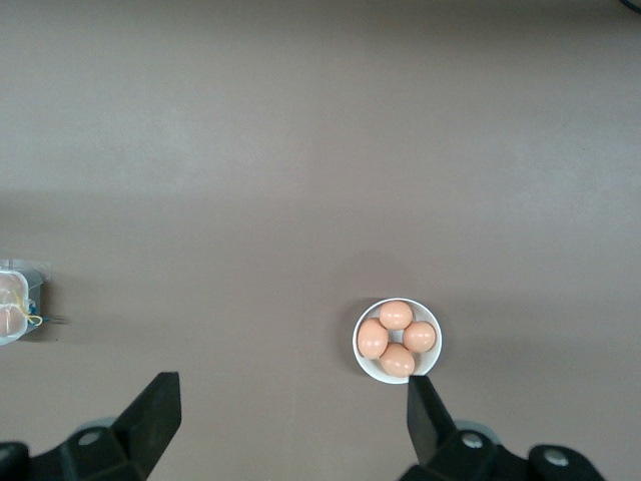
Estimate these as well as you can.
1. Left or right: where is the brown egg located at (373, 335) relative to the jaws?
right
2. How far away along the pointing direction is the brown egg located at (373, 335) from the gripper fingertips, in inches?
13.5 inches
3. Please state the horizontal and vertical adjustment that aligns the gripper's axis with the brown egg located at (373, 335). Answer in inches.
right 3.2 inches, down 4.1 inches
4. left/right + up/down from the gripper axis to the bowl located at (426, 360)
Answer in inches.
right 6.1 inches, down 5.7 inches
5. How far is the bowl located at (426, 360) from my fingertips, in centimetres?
40.9 centimetres
